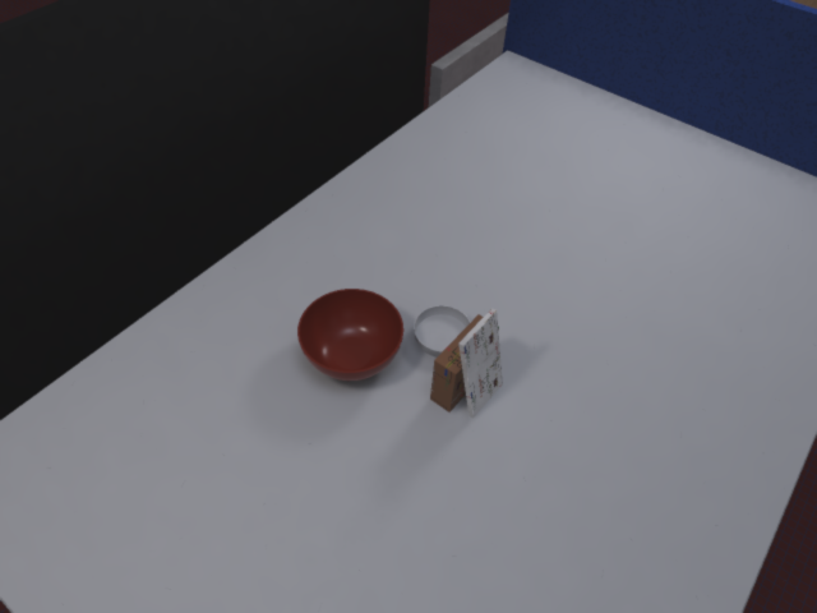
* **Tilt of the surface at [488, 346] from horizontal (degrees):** 76
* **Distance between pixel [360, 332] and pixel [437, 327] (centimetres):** 11.0
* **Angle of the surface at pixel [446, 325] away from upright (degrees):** 90
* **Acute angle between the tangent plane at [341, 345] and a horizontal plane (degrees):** 2
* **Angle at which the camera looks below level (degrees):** 51
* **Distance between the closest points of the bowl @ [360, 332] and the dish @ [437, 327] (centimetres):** 2.9
